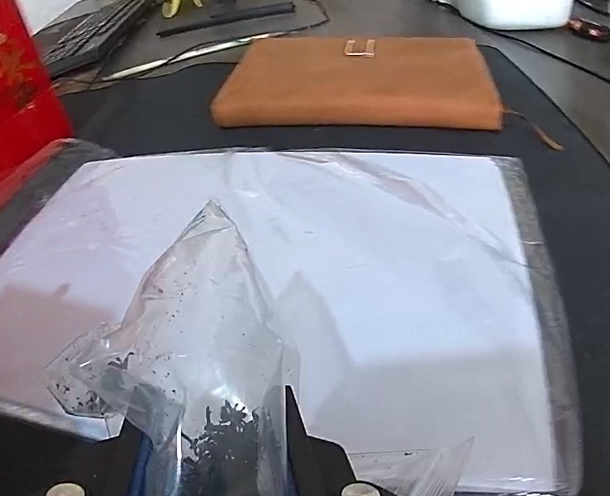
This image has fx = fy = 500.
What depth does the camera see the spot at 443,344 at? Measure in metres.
Roughly 0.202 metres.
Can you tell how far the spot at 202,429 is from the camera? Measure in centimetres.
It's roughly 9.2 centimetres from the lens.
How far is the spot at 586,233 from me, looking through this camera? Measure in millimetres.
Looks like 249 millimetres.
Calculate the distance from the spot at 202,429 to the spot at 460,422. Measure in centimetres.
Just about 11.8 centimetres.
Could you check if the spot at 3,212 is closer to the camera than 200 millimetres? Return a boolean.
False
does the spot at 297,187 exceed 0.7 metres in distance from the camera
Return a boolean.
False
